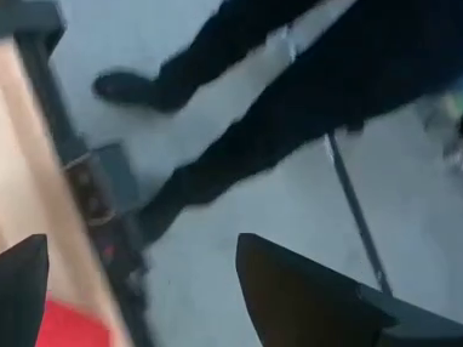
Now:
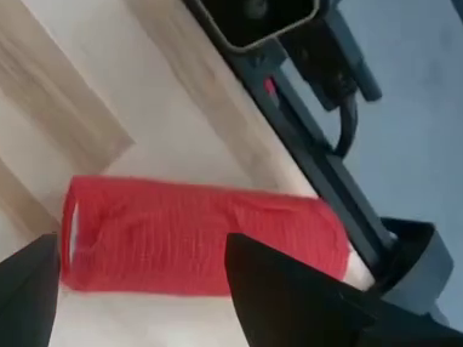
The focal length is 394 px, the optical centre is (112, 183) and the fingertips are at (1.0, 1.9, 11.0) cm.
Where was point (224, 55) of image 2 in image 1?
[87, 223]
